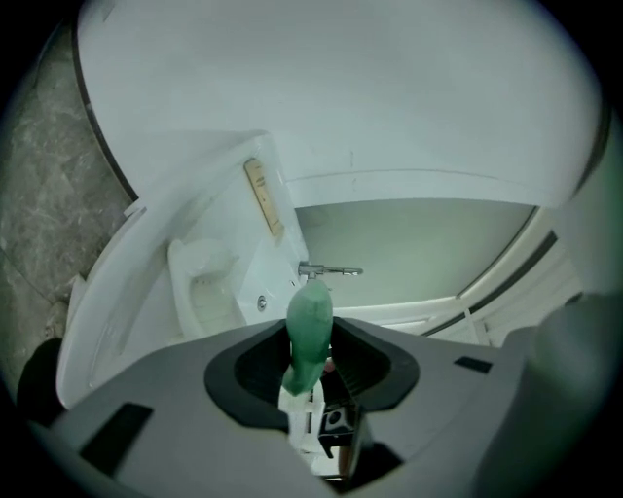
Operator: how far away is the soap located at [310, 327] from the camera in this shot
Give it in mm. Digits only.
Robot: 80
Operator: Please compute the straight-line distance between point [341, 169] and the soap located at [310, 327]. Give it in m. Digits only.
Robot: 0.385
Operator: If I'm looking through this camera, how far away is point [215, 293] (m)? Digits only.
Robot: 0.148
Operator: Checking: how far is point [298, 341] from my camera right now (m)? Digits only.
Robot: 0.082
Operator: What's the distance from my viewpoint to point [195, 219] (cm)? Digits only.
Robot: 16.8
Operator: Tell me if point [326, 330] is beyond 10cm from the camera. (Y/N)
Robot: N
